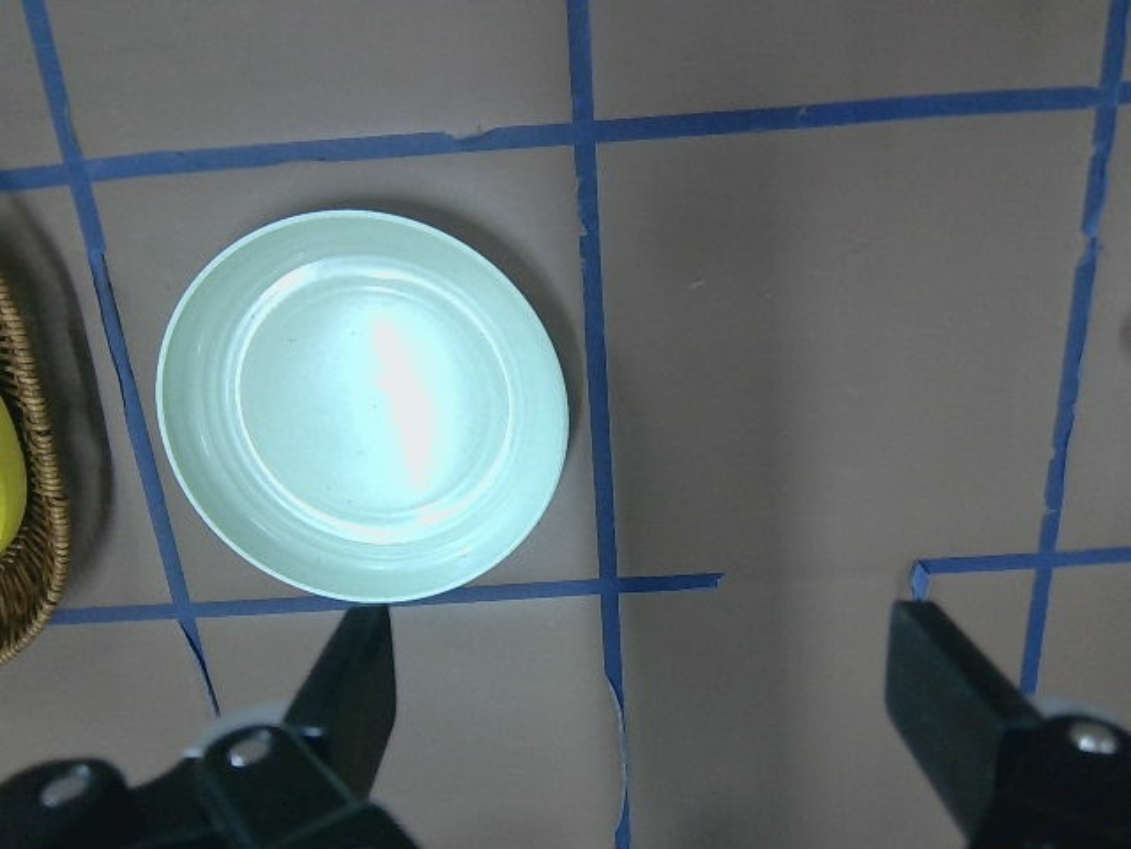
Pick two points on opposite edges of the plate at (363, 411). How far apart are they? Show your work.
Real span ≈ 19.6 cm
Opposite edges: (158, 405), (566, 405)
Span in pixels = 566 - 158 = 408 px
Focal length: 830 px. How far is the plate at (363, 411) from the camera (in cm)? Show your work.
Distance from the camera = focal length · real span / span in pixels = 830 · 19.6 / 408 = 39.9 cm
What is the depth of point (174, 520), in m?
0.442
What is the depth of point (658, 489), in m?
0.436
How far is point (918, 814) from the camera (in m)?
0.507
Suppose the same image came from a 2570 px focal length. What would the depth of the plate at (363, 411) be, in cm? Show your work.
Distance from the camera = focal length · real span / span in pixels = 2570 · 19.6 / 408 = 123.5 cm
